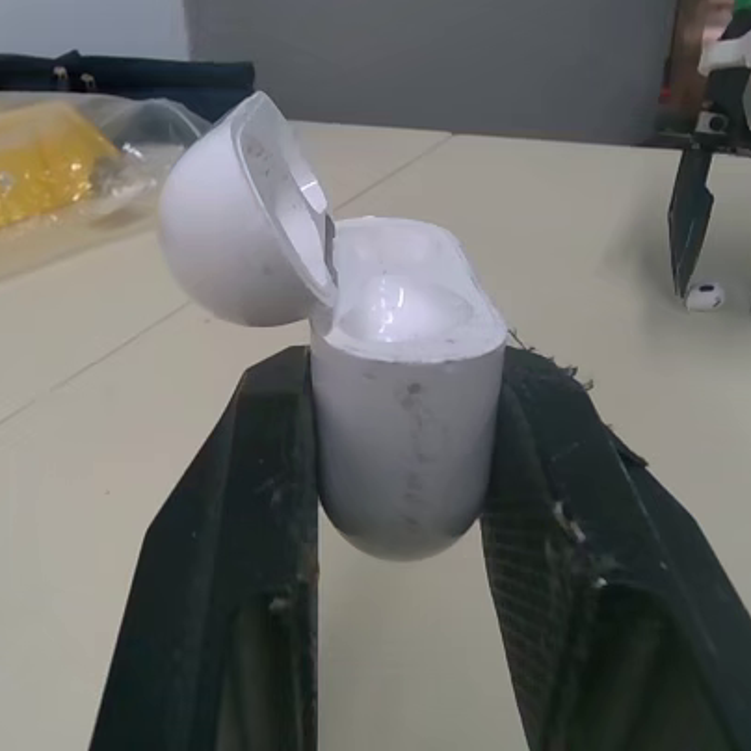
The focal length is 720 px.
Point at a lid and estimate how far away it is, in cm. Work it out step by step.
Position in the image: (244, 207)
Opposite edges: (201, 140), (291, 320)
Size in pixels = sqrt((291 - 201)^2 + (320 - 140)^2) = 201 px
Physical size: about 2.1 cm
Distance from the camera = focal length * physical size / size in pixels = 720 * 2.1 / 201 = 7.5 cm
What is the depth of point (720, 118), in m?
0.299
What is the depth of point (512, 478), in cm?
7.2
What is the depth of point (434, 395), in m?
0.071
